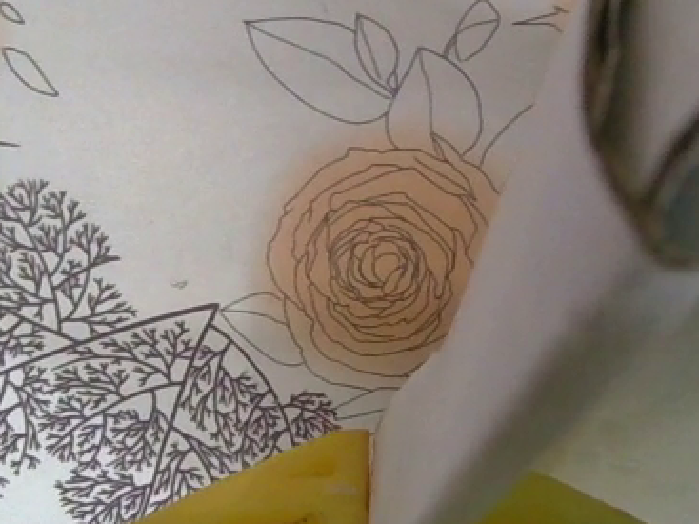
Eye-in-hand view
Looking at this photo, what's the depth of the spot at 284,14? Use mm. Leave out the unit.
114
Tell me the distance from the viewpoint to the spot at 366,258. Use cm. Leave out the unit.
12.2
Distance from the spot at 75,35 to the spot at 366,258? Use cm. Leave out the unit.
5.8
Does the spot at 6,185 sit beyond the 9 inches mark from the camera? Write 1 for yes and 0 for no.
0
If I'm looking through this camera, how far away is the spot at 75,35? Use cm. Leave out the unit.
11.4
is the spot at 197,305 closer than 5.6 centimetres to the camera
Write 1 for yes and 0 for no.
0
